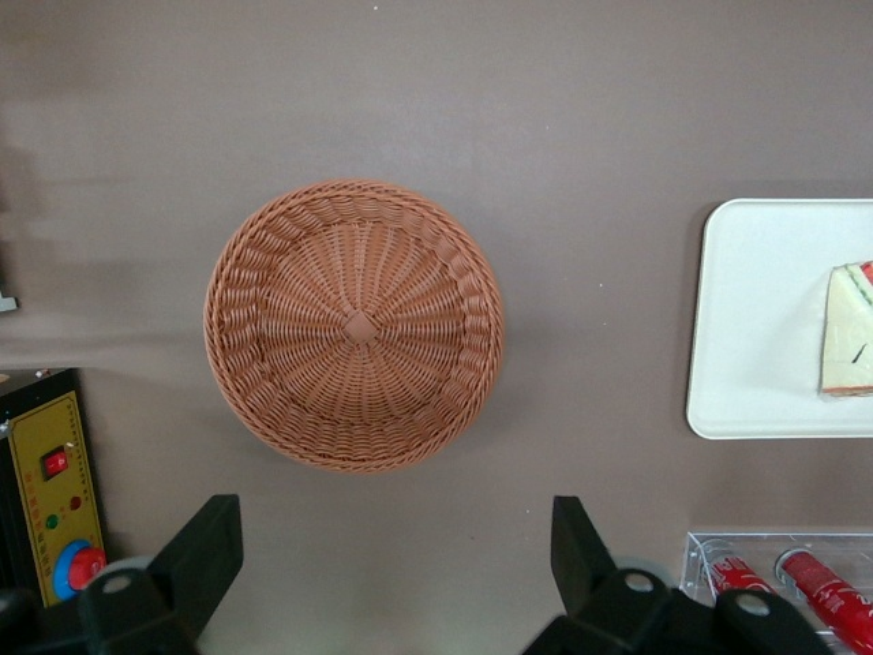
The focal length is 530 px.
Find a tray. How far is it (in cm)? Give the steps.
Position in the image: (771, 251)
Opposite edges: (779, 199), (779, 437)
Size in the image = 437 - 199 = 238 px
Physical size ≈ 26.8 cm
Distance from the camera = focal length * physical size / size in the image = 530 * 26.8 / 238 = 59.7 cm
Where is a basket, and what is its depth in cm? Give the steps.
Position in the image: (352, 314)
Opposite edges: (205, 326), (502, 326)
Size in the image = 502 - 205 = 297 px
Physical size ≈ 29.0 cm
Distance from the camera = focal length * physical size / size in the image = 530 * 29.0 / 297 = 51.8 cm
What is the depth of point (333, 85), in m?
0.52
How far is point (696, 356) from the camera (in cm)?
58.5
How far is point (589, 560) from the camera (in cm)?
11.4
